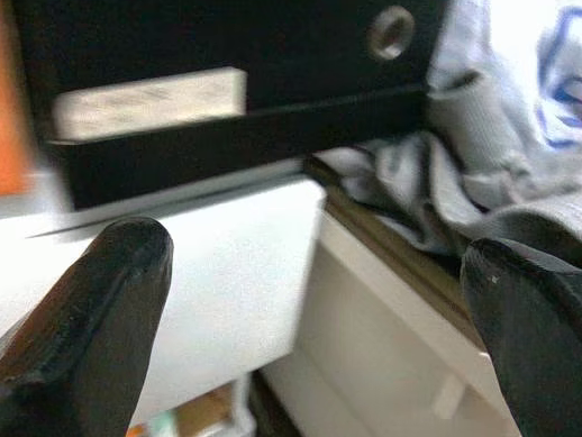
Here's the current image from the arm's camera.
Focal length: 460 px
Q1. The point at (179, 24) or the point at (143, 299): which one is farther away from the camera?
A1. In terms of distance to the camera, between the point at (179, 24) and the point at (143, 299) the larger belongs to the point at (179, 24).

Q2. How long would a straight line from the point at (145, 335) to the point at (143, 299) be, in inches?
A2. The actual distance between the point at (145, 335) and the point at (143, 299) is close to 0.3 inches.

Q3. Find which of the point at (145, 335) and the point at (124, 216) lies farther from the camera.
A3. Of the two, the point at (145, 335) and the point at (124, 216), the farther is the point at (124, 216).

